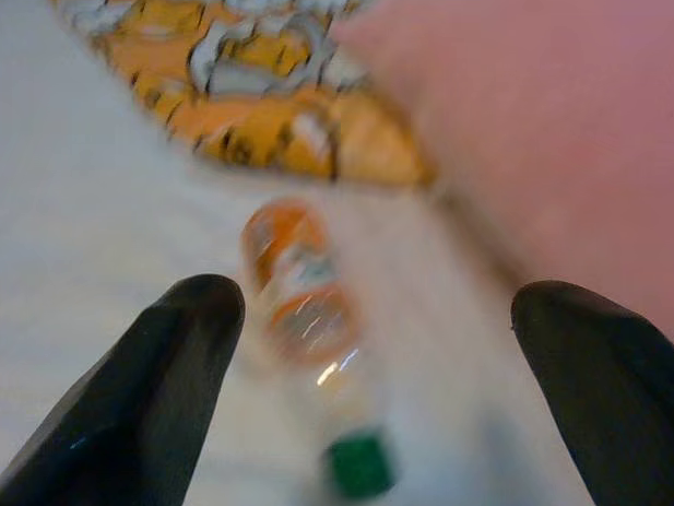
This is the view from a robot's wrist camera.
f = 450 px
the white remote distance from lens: White remote not visible.
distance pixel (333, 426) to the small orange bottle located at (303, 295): 74 mm.
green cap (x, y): (357, 466)
